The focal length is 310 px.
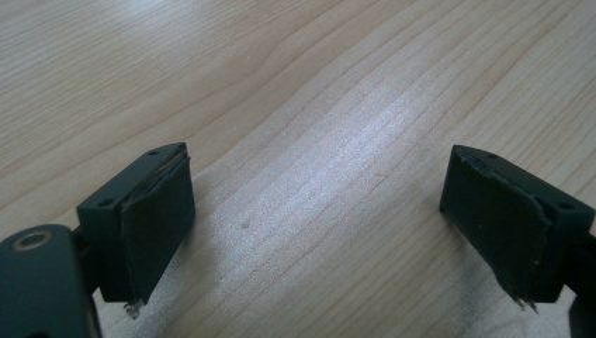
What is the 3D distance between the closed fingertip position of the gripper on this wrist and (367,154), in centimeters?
1.7

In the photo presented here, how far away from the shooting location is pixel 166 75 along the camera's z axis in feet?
0.41

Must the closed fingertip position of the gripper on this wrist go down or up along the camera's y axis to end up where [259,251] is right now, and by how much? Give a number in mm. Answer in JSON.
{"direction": "down", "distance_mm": 24}

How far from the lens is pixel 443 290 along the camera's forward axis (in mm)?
93

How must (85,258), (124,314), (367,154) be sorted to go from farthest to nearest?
(367,154) → (124,314) → (85,258)

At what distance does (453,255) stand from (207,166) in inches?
3.45

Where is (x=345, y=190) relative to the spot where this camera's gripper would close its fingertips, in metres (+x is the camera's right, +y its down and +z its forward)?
(0.006, 0.006, -0.006)

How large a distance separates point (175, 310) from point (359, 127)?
0.09 meters

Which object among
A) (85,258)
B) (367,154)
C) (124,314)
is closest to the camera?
(85,258)

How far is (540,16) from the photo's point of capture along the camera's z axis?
0.467 ft

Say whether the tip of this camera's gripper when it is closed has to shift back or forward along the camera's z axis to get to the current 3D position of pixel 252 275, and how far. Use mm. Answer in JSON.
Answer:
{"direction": "back", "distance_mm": 17}

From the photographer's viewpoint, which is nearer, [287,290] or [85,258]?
[85,258]

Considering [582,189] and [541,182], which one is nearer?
[541,182]

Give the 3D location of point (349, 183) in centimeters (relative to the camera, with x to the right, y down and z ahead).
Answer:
(1.8, 0.5, 10.7)

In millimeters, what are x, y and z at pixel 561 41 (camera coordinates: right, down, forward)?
(118, -57, 136)

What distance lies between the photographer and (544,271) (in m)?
0.07

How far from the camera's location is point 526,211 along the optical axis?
0.220ft

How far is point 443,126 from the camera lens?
0.12 metres

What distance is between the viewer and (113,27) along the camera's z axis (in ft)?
0.44

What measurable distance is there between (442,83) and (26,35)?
0.585 feet

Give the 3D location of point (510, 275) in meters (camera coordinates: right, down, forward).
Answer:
(0.051, 0.025, 0.072)

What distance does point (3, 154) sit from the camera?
0.357ft

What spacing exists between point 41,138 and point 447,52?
0.17 m

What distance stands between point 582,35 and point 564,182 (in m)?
0.08

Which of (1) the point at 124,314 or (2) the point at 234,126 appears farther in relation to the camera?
(2) the point at 234,126

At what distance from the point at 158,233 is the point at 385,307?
0.07 metres

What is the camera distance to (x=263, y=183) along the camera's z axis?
106mm
